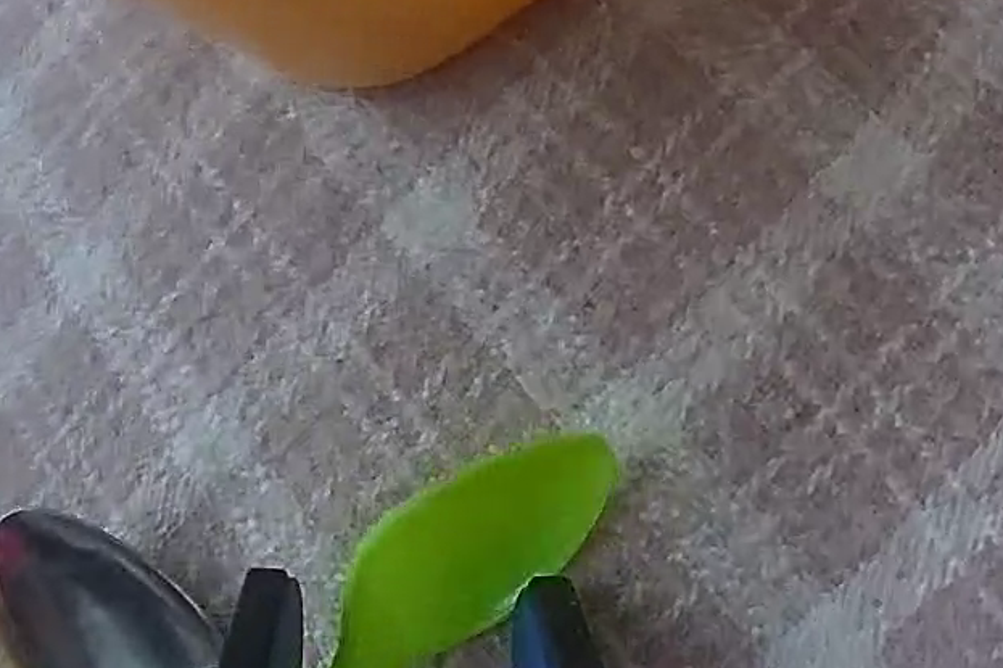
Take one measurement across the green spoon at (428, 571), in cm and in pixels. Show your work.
Real size ≈ 2.0 cm
Opposite edges: (387, 513), (474, 637)
Size in the image = √((474 − 387)² + (637 − 513)²) = 151 px
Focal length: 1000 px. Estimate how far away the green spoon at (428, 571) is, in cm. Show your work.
Depth = focal length × real size / size in the image = 1000 × 2.0 / 151 = 13.2 cm
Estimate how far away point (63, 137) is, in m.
0.164
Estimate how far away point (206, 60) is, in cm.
15.5
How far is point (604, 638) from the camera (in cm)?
12.4
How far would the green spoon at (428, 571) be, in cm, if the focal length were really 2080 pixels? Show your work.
Depth = focal length × real size / size in the image = 2080 × 2.0 / 151 = 27.5 cm
